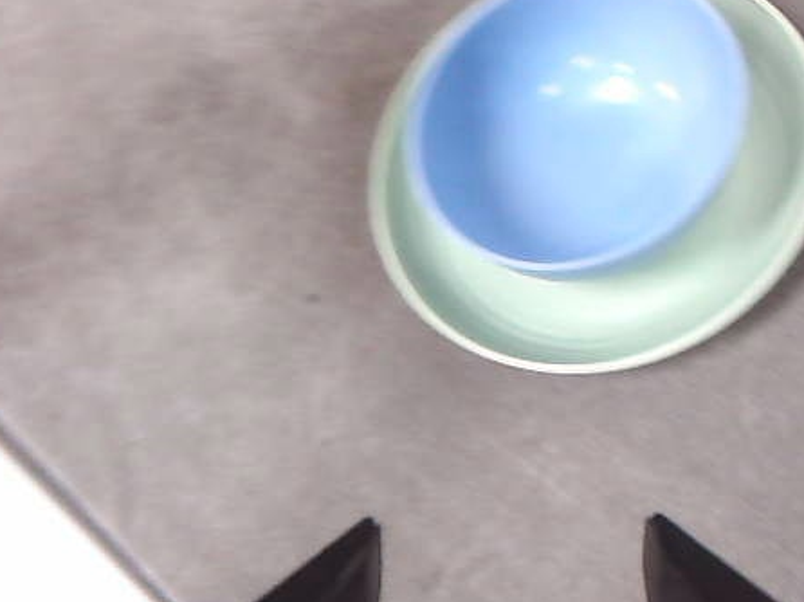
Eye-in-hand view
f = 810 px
Does the blue bowl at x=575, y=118 lie closer than 15 inches to the tips of the claw?
Yes
How far must the jaws travel forward to reach the level of the green plate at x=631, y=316? (in inches)
8.8 inches
Check: the green plate lies to the left of the end effector?
No
